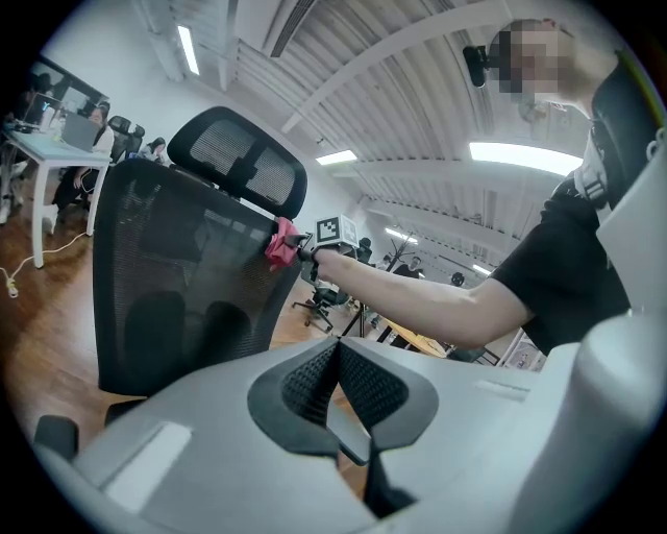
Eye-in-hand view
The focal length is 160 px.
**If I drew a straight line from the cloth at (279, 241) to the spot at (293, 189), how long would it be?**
Roughly 13.8 centimeters.

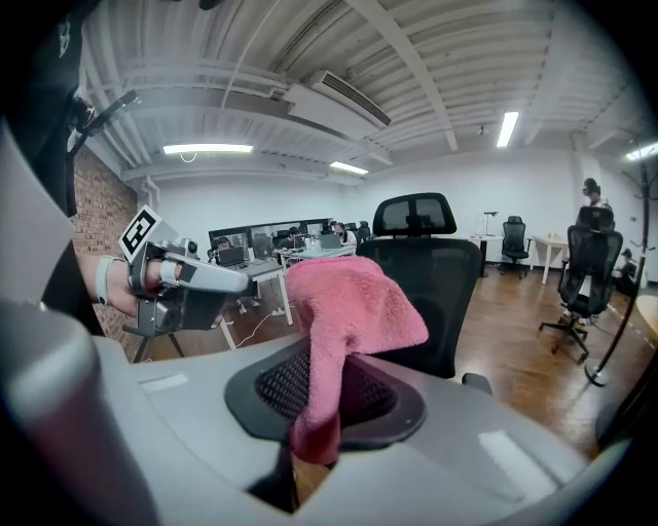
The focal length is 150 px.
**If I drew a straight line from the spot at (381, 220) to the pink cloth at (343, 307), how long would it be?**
Roughly 62.4 centimeters.

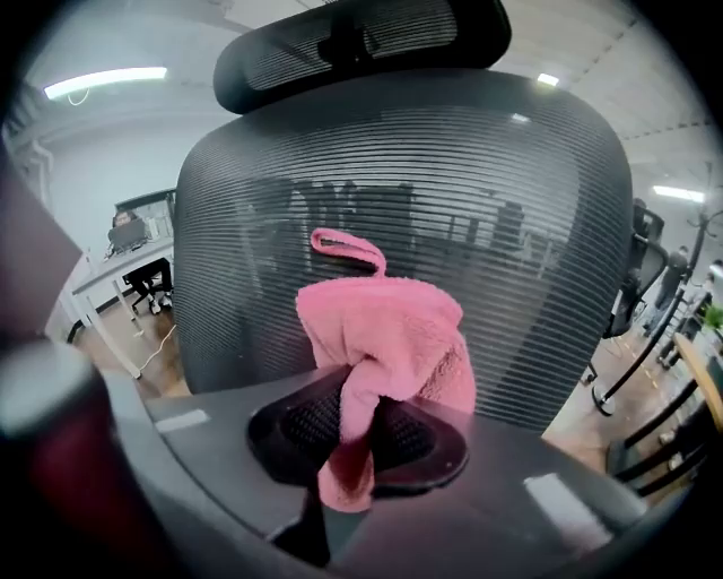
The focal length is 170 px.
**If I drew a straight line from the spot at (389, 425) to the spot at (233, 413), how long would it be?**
Roughly 8.1 centimeters.

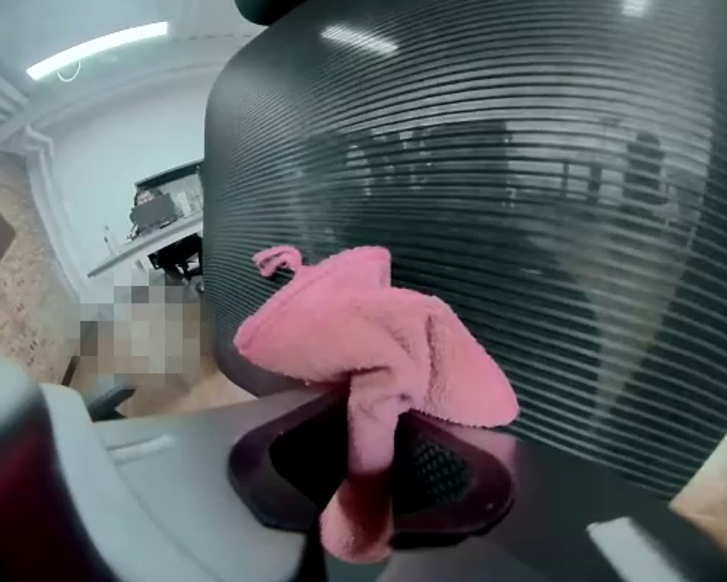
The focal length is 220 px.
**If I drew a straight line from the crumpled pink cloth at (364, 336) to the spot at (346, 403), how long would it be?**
Roughly 2.9 centimeters.

